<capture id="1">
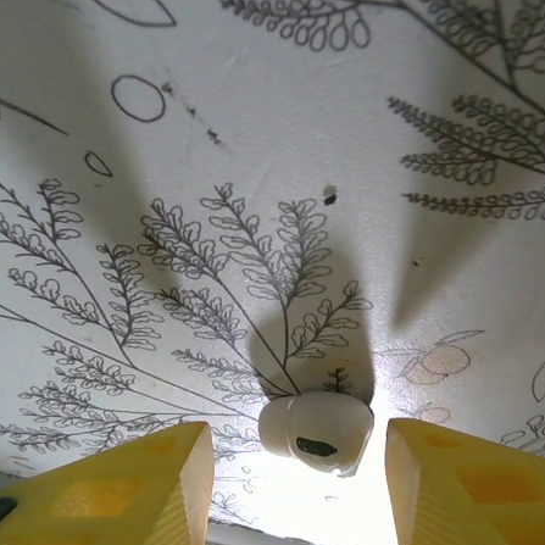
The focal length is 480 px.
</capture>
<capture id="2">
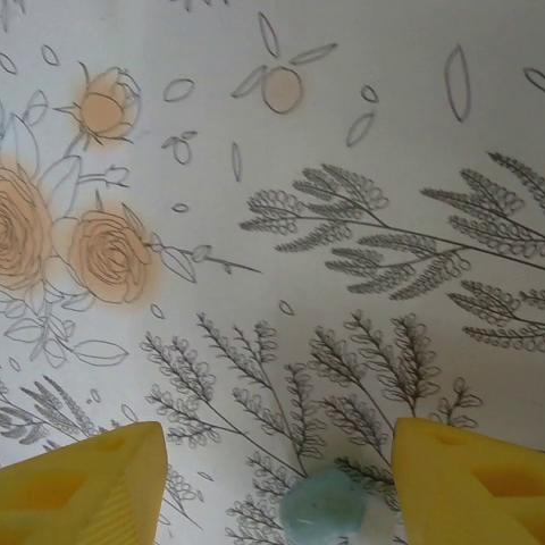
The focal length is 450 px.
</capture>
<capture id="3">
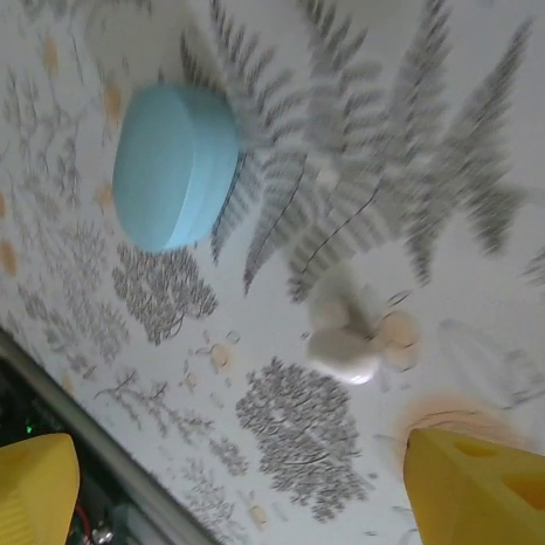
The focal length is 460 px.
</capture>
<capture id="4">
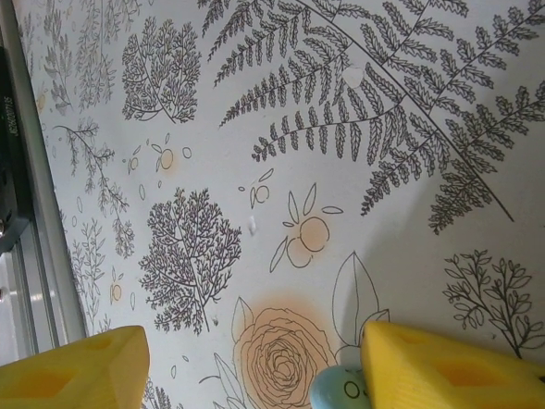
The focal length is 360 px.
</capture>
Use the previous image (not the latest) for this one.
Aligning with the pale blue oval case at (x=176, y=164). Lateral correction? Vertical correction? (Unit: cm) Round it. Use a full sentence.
Aligning the claw with the pale blue oval case at (x=176, y=164) in the tool frame takes 2 centimeters left and 4 centimeters up.
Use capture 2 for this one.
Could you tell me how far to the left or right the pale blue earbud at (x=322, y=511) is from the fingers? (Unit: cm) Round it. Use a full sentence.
I need to move sideways to line up with the pale blue earbud at (x=322, y=511), and the move is 1 centimeter right.
